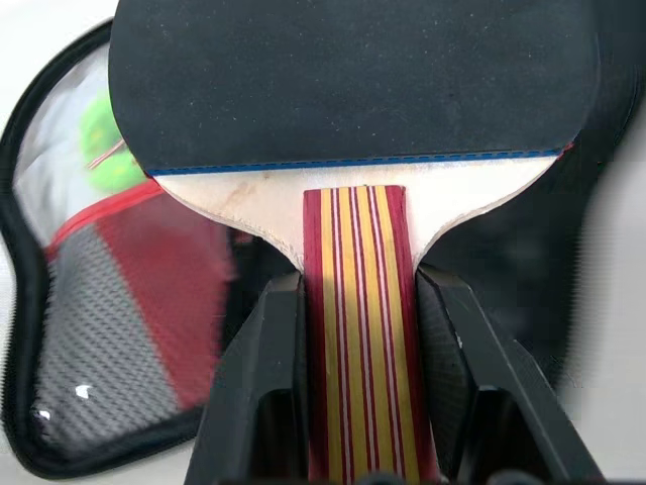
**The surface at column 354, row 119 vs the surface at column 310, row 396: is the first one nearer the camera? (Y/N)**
N

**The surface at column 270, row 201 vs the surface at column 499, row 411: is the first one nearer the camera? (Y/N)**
N

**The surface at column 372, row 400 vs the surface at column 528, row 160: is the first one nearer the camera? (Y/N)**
Y

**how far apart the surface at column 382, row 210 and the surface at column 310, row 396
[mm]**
44 millimeters

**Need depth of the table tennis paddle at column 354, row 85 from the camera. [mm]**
107 millimeters

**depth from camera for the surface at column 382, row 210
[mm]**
92 millimeters

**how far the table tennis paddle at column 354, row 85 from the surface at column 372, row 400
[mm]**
79 millimeters

